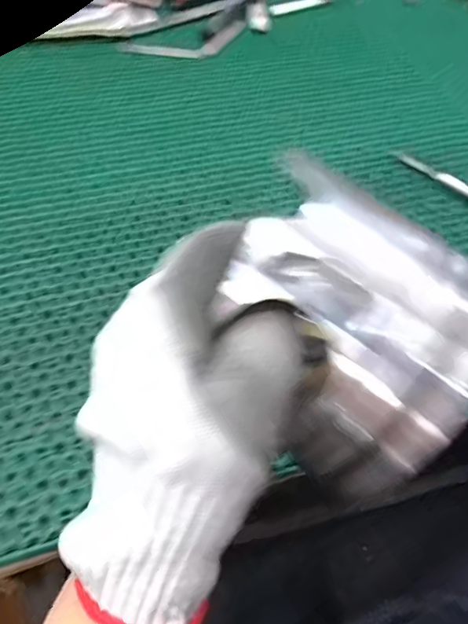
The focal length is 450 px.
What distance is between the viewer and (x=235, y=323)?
158 mm

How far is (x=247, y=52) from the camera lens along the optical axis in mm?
569

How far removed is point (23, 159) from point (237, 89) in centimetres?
25.0

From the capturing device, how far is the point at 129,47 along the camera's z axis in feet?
1.802

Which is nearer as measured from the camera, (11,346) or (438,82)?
(11,346)

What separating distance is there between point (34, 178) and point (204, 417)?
37.7 centimetres

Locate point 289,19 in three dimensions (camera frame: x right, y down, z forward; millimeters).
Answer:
(76, -403, 622)

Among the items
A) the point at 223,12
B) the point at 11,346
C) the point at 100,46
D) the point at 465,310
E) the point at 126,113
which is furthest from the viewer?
the point at 223,12

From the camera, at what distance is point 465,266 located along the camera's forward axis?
0.565 feet

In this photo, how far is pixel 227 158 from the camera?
1.483ft

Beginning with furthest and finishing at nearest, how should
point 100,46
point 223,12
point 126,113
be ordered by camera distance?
point 223,12, point 100,46, point 126,113

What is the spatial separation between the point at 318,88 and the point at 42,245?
37.9cm

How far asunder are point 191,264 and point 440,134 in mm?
440

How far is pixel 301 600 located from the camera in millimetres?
412

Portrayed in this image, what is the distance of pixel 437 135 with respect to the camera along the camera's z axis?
487mm

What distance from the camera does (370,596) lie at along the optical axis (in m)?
0.413

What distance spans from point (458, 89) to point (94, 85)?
0.432m

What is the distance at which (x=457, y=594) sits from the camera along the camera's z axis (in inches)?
15.59

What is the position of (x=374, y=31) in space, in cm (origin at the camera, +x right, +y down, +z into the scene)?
(19.2, -38.3, 61.9)

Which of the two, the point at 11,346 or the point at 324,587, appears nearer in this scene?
the point at 11,346

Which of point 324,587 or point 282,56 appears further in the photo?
point 282,56

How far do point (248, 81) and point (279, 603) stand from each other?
0.550m

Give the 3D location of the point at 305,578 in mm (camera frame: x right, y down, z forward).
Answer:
(67, 249, 424)
